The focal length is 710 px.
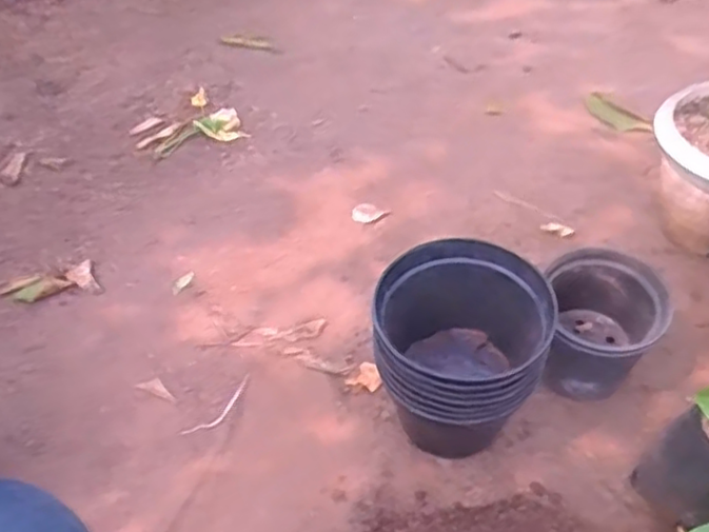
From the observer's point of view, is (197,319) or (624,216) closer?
(197,319)

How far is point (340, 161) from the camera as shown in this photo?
42.73 inches

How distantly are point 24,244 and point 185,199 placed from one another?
0.233 meters

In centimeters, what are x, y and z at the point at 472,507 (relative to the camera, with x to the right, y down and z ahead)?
(12.6, 25.7, 73.6)

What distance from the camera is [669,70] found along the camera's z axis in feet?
3.921

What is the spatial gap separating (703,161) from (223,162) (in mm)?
656

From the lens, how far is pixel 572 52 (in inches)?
49.04

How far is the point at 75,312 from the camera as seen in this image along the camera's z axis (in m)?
0.923

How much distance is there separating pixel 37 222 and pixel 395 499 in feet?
2.153

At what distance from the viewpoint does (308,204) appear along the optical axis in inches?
40.54

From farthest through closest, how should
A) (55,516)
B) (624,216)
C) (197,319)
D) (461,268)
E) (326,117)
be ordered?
1. (326,117)
2. (624,216)
3. (197,319)
4. (461,268)
5. (55,516)

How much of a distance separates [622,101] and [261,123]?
0.576 metres

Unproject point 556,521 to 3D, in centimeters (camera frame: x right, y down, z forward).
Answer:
(20.9, 26.4, 71.0)

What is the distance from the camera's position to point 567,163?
107.5 cm

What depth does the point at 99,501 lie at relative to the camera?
751 mm

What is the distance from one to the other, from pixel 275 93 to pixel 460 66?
1.035 feet

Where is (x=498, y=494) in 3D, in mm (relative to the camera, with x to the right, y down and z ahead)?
(156, 247, 747)

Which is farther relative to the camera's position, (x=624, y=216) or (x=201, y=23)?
(x=201, y=23)

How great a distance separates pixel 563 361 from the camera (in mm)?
760

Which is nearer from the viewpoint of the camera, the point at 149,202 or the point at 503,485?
the point at 503,485

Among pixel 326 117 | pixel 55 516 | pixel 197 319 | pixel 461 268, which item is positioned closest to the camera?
pixel 55 516

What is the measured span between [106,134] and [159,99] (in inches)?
4.18

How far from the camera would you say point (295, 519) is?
742mm
